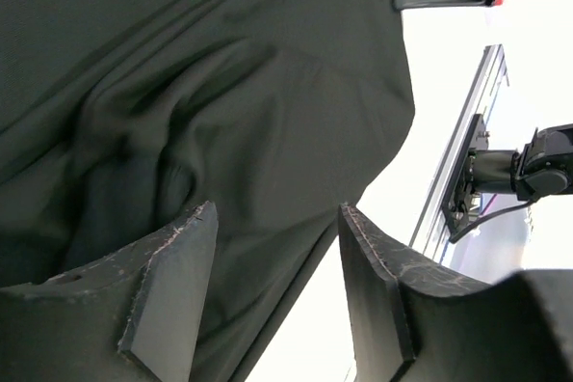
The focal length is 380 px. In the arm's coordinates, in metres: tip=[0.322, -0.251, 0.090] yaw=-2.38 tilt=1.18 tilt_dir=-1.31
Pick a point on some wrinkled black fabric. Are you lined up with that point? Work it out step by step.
Wrinkled black fabric: pixel (181, 79)
Where the gripper would land if it went straight down: (192, 207)
Error right in the image ≈ -0.013 m
Error up in the image ≈ 0.059 m
Image right, in the arm's axes = (cos(yaw), sin(yaw)) = (cos(-2.38), sin(-2.38)) = (-0.724, -0.690)
Image up, in the arm's axes = (-sin(yaw), cos(yaw)) = (0.690, -0.724)
Move = error right × image right + error up × image up = -0.013 × (-0.724, -0.690) + 0.059 × (0.690, -0.724) = (0.050, -0.034) m
Goal = tip + move = (0.322, -0.251) + (0.050, -0.034) = (0.372, -0.285) m
Distance to move = √(0.050² + (-0.034)²) = 0.060 m
Lined up (within 0.02 m)? 0.060 ≥ 0.02, so no
